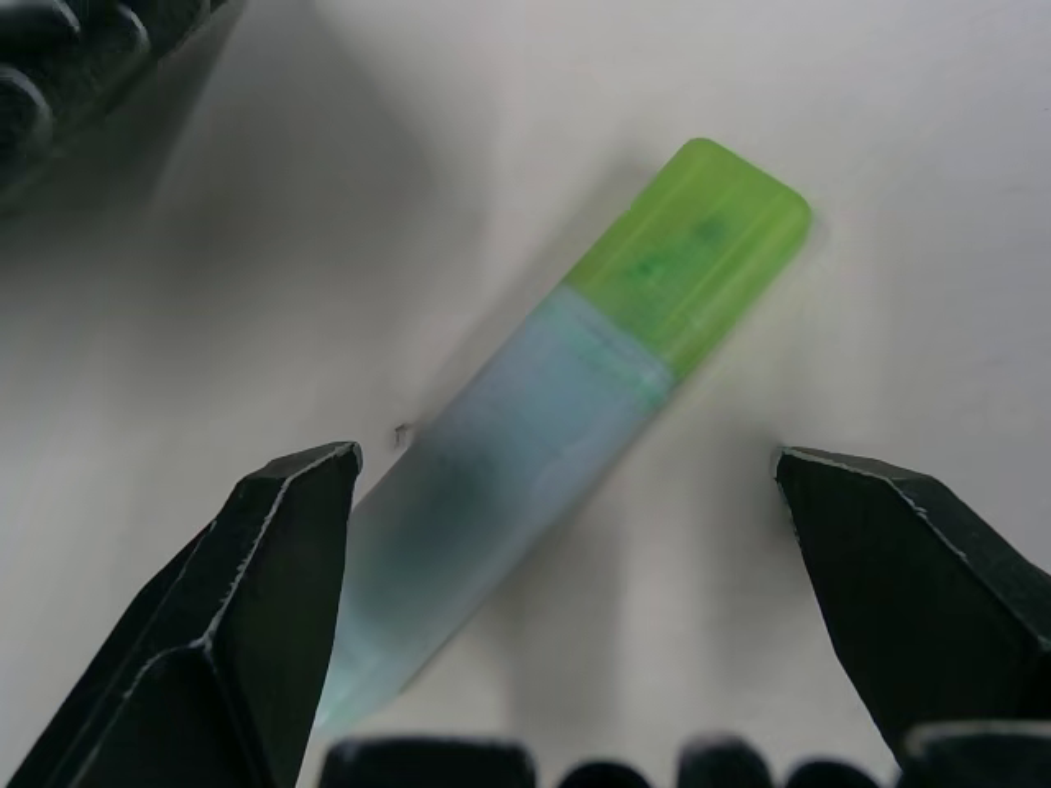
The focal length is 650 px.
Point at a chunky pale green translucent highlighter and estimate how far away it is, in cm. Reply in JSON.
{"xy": [527, 439], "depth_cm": 10.2}
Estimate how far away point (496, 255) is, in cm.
12.8
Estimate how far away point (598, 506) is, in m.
0.11
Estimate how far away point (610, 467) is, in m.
0.12
